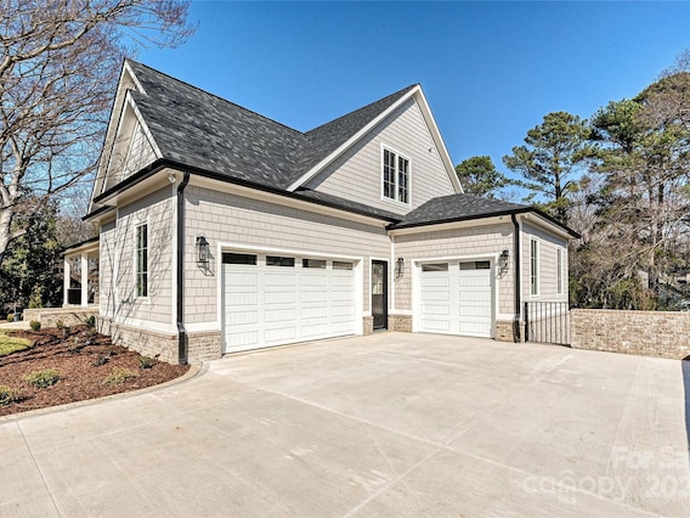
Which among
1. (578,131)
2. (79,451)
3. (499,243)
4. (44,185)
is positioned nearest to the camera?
(79,451)

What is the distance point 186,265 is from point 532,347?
8277 millimetres

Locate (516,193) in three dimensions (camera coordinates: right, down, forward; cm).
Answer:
(1223, -462, 2593)

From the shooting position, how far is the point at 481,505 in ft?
8.61

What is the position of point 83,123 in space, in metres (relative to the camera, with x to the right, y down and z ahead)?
(-8.33, -4.32, 11.78)

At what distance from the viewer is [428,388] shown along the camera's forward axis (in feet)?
18.2

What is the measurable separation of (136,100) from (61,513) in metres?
8.57

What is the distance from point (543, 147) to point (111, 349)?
23.8 meters

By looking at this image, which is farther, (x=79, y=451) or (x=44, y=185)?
(x=44, y=185)

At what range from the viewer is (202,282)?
7.48 m

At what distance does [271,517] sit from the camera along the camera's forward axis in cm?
250

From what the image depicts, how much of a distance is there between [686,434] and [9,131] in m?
12.9

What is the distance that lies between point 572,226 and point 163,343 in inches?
858

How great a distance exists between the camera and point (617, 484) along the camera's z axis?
2.91 m

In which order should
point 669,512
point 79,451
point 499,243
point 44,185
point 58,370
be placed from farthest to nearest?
point 44,185 → point 499,243 → point 58,370 → point 79,451 → point 669,512

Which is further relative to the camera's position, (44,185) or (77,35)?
(44,185)

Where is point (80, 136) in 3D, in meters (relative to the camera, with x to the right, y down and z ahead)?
(-8.77, -4.06, 12.29)

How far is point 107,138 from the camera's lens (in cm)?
1094

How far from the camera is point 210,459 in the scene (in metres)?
3.32

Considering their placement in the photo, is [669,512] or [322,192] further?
[322,192]

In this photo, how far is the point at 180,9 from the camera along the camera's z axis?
748 centimetres

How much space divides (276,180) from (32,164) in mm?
13083

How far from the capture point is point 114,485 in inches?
114
